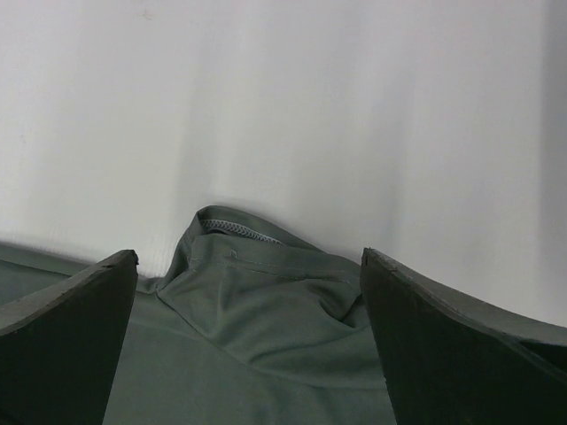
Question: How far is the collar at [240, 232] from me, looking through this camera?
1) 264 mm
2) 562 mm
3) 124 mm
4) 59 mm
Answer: 1

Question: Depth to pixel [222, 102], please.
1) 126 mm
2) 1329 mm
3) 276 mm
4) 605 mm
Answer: 3

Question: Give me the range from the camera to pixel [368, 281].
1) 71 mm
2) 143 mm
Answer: 2

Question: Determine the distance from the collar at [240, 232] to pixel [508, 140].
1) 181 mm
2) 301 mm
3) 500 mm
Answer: 1

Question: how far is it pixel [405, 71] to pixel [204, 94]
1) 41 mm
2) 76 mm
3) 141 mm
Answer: 3

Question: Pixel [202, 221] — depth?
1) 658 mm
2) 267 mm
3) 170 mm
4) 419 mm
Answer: 2

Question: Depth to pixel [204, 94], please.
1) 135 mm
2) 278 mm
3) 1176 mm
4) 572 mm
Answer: 2

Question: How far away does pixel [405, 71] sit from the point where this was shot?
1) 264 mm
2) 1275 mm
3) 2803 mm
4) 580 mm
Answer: 1

